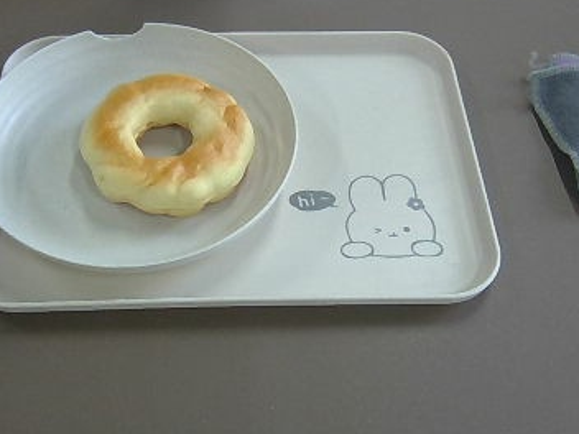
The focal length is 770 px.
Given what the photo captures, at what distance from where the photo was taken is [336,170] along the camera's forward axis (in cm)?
48.7

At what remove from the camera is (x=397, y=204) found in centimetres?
47.3

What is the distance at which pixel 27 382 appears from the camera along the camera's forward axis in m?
0.392

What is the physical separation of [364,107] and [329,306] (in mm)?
157

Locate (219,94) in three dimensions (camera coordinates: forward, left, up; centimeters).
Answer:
(48.0, 4.4, 7.6)

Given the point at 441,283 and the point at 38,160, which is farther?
the point at 38,160

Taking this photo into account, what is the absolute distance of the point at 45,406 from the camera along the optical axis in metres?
0.383

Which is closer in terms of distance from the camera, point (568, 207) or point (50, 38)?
point (568, 207)

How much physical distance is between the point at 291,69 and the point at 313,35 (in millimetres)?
33

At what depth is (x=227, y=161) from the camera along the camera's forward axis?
45.0cm

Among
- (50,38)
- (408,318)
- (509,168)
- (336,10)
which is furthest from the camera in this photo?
(336,10)

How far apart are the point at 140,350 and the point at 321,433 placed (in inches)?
4.18

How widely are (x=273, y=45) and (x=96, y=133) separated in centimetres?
15.9

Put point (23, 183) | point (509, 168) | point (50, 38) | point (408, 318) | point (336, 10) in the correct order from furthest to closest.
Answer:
1. point (336, 10)
2. point (50, 38)
3. point (509, 168)
4. point (23, 183)
5. point (408, 318)

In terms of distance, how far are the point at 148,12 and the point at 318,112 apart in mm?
159

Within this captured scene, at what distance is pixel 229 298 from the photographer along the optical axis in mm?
418

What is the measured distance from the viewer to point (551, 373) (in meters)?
0.410

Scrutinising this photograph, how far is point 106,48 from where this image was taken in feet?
1.710

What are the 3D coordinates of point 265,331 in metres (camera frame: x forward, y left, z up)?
(0.417, 0.013, -0.063)

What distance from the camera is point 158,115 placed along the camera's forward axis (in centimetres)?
47.8

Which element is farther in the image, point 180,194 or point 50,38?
point 50,38

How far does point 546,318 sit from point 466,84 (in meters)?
0.185

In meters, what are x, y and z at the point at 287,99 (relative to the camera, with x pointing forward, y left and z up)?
(0.486, 0.002, 0.073)
